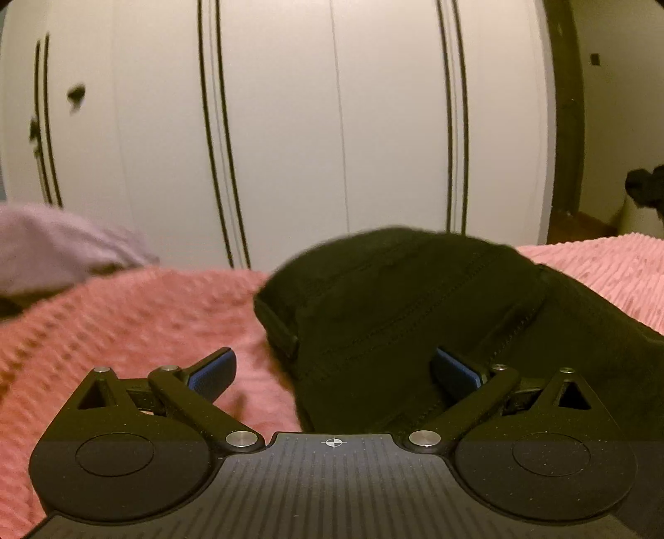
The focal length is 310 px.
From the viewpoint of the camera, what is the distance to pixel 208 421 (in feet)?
0.218

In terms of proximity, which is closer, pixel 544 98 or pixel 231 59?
pixel 231 59

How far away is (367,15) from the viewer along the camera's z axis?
2.364 ft

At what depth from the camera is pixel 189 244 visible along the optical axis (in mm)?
1012

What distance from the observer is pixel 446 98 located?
2.870ft

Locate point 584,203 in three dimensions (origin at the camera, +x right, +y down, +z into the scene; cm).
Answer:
(189.0, -55.4, 173.2)

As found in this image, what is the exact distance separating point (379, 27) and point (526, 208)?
0.908 metres

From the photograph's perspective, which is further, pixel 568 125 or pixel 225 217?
pixel 568 125

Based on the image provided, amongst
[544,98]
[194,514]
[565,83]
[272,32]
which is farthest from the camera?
[565,83]

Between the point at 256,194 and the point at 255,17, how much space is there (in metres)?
0.600

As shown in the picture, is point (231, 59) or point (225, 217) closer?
point (231, 59)

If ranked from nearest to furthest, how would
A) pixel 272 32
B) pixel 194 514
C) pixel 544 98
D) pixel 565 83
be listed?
pixel 194 514 → pixel 272 32 → pixel 544 98 → pixel 565 83

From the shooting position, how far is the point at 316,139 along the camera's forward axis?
0.913m

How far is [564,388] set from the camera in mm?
74

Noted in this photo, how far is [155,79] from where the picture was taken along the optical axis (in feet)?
2.334

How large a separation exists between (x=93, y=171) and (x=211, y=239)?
536mm

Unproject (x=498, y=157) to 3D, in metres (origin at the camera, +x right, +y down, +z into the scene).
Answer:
(0.616, -0.445, 0.986)

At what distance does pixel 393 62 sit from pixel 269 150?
1.617 ft

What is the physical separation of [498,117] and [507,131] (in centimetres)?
6.4

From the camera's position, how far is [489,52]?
79.1 cm

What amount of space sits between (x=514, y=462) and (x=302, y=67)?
1.013 m

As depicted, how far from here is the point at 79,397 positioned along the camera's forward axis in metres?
0.064

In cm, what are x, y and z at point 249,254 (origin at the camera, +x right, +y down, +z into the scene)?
(-29.8, -8.0, 108.2)
